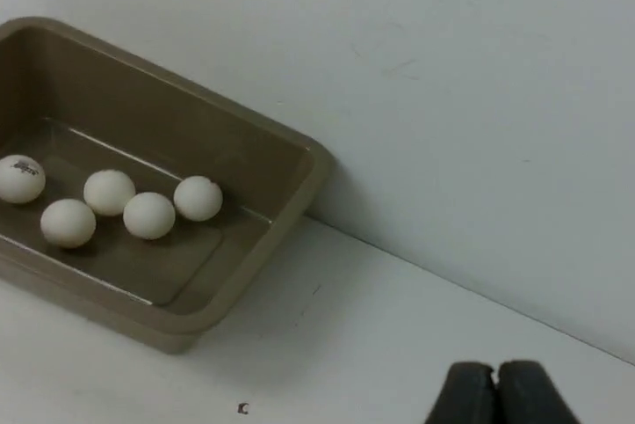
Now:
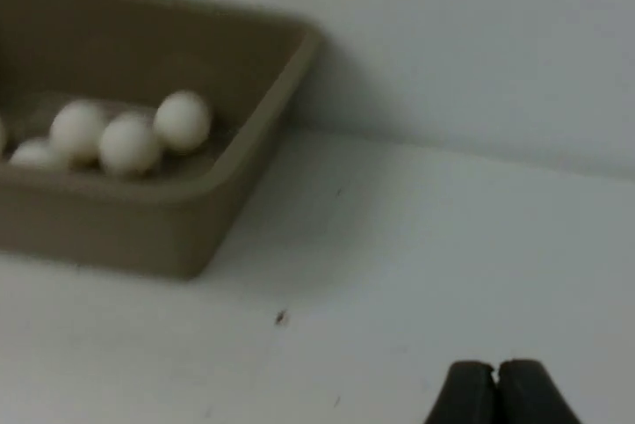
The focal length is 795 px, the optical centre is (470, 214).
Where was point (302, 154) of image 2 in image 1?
[295, 243]
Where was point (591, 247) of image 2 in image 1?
hidden
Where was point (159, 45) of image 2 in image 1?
[194, 124]
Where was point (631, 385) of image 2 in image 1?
out of view
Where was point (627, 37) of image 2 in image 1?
[589, 236]
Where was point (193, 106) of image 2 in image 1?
[211, 191]
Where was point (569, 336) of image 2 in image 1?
out of view
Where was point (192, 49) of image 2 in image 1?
[222, 136]
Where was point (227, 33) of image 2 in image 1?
[254, 134]
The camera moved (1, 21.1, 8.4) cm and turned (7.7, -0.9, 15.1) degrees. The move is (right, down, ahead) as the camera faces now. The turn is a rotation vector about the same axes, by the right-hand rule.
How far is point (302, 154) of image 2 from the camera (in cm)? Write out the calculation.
Same point in image 1: (295, 243)
Lens distortion: small
Corrected for the turn = (295, 243) rotated by (-7.7, 0.9, -15.1) degrees = (333, 394)
Disparity in y = 394 − 154 = 240 px
Pixels from centre = 394 − 214 = 180 px
Depth = (focal length × move down − pixels from centre × move ahead) ÷ disparity = (795 × 21.1 − 180 × 8.4) ÷ 240 = (16774.5 − 1512) ÷ 240 = 15262.5 ÷ 240 = 63.6 cm
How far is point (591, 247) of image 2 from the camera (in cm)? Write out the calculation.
Same point in image 1: hidden, so can't triangulate
Depth by eye ≈ 58.2 cm
